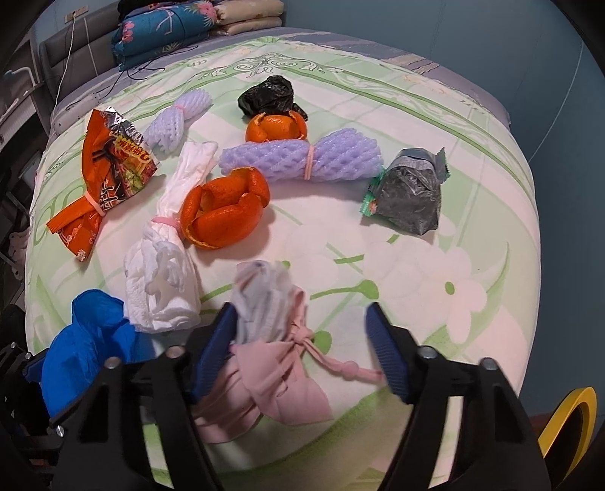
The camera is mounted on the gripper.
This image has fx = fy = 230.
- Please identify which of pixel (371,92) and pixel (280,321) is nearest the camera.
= pixel (280,321)
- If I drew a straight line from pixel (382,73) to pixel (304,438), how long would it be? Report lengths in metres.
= 0.592
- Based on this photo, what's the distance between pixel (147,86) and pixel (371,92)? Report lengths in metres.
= 0.536
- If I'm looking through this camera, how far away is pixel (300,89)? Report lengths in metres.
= 0.317
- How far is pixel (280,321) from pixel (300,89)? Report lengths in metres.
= 0.358
